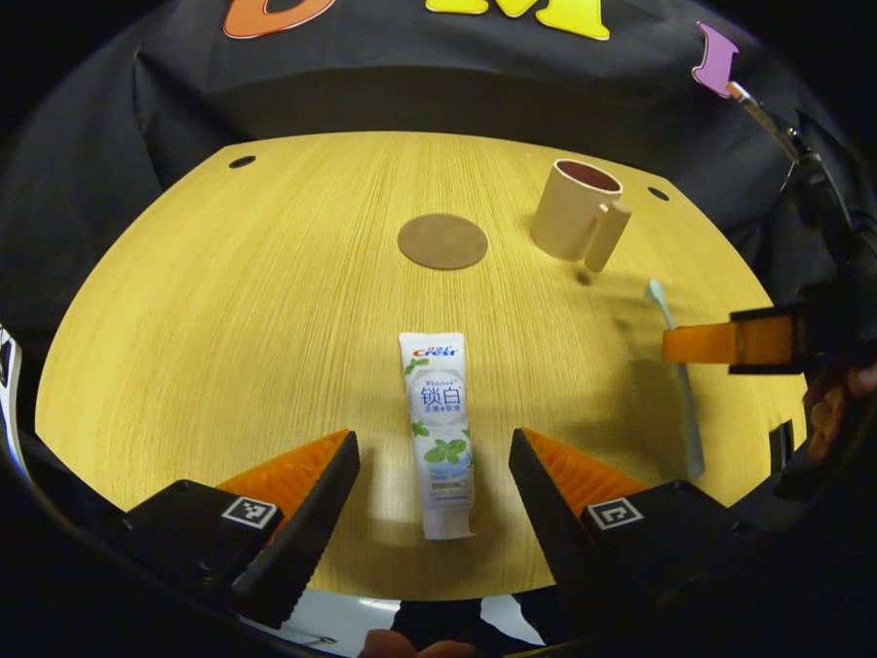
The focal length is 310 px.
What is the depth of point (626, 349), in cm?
24.5
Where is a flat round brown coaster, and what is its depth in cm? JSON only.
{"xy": [442, 241], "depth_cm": 30.9}
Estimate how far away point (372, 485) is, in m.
0.166
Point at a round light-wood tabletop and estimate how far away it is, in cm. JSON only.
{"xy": [210, 346], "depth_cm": 20.9}
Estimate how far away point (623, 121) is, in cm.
44.9
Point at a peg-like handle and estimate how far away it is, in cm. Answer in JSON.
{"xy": [607, 237], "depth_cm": 23.6}
